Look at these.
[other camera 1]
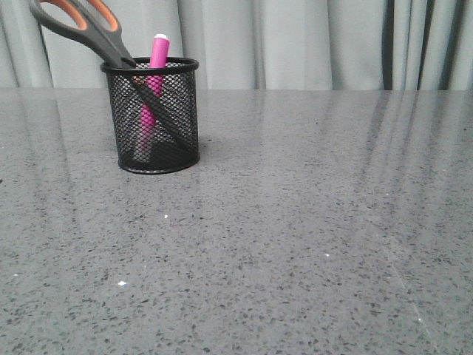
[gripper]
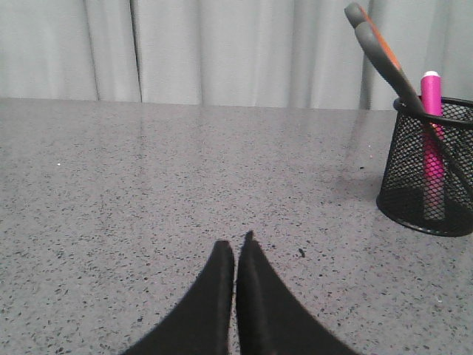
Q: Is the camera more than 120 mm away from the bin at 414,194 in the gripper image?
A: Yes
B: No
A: A
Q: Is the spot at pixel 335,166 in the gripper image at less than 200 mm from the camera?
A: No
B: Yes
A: A
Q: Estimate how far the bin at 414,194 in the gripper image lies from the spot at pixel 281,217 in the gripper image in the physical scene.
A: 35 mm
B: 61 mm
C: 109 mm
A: C
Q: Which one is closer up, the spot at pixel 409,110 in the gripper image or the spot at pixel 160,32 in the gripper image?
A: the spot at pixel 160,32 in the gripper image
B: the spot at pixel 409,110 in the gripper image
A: B
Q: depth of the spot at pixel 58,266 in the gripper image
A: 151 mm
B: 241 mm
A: B
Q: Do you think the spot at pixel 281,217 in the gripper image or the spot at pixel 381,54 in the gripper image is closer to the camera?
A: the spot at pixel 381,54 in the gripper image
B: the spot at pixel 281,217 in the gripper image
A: A
